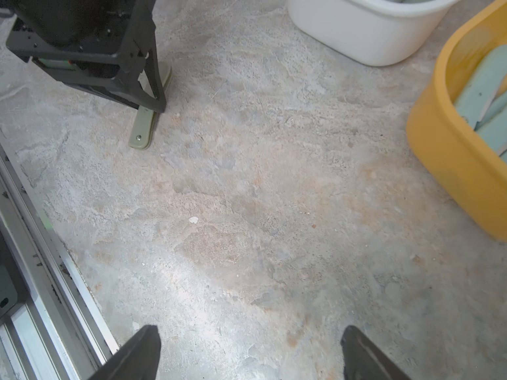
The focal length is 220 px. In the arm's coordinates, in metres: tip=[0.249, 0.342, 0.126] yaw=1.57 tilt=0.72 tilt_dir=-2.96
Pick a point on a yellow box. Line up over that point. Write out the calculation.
Yellow box: at (484, 185)
Spot straight below the gripper: (268, 298)
Offset right in the image ≈ 0.150 m
Offset up in the image ≈ 0.077 m
Image right, in the arm's axes = (cos(yaw), sin(yaw)) = (cos(1.57), sin(1.57)) = (0.001, 1.000)
Image up, in the arm's axes = (-sin(yaw), cos(yaw)) = (-1.000, 0.001)
Move = offset right * image right + offset up * image up = 0.150 * (0.001, 1.000) + 0.077 * (-1.000, 0.001) = (-0.077, 0.150) m
New position = tip + move = (0.249, 0.342) + (-0.077, 0.150) = (0.172, 0.492) m
Length of the move = sqrt((-0.077)^2 + 0.150^2) = 0.169 m
Already lined up (within 0.02 m)? 0.169 >= 0.02, so no
